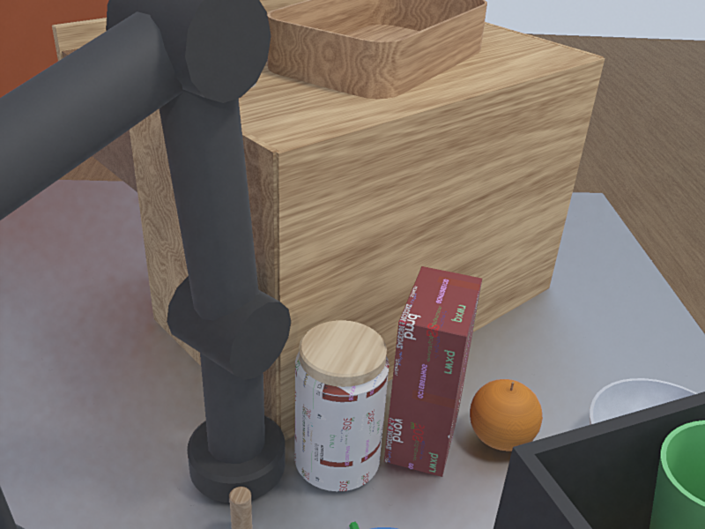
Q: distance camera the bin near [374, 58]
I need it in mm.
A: 655 mm
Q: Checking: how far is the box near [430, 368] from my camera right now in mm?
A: 642 mm
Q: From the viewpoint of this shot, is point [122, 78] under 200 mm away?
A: Nope
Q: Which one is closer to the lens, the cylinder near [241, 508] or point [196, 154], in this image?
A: Point [196, 154]
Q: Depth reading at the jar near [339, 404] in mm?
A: 620 mm
